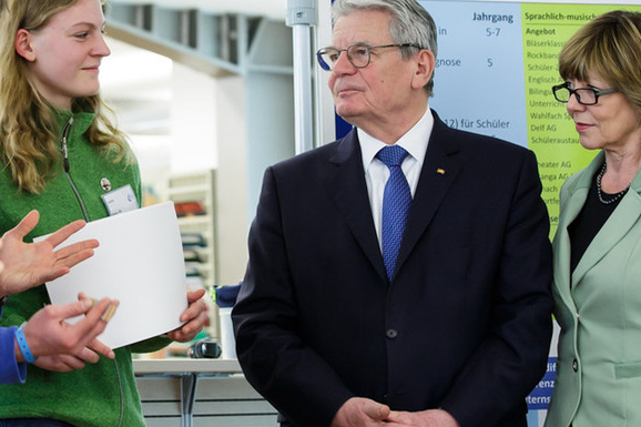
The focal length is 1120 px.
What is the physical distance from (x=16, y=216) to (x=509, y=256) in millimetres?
1028

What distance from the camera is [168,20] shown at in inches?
358

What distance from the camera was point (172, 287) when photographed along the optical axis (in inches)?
89.2

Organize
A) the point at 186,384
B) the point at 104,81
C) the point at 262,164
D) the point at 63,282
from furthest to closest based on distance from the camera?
the point at 104,81
the point at 262,164
the point at 186,384
the point at 63,282

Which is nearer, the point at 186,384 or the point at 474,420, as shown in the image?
the point at 474,420

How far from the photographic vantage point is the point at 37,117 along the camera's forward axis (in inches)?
92.9

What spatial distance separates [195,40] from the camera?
928 cm

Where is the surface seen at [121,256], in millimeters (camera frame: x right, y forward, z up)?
(-386, 2167, -84)

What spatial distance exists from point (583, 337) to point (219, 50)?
752cm

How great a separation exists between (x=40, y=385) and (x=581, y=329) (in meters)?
1.13

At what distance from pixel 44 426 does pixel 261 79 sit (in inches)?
314

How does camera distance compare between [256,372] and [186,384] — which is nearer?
[256,372]

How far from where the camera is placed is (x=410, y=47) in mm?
2551

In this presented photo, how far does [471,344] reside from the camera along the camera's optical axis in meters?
2.36

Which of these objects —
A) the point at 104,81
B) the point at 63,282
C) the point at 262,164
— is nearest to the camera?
the point at 63,282

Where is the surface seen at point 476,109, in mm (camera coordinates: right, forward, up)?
(411, 2969, 276)

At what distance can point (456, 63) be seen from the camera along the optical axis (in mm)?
2965

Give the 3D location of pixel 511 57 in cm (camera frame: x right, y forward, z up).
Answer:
(51, 301, 42)

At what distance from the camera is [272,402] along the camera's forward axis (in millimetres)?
2341

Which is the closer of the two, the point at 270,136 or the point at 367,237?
the point at 367,237

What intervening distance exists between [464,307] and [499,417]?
24 cm

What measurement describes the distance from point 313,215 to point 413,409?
47cm

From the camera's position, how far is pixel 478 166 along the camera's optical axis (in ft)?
8.10
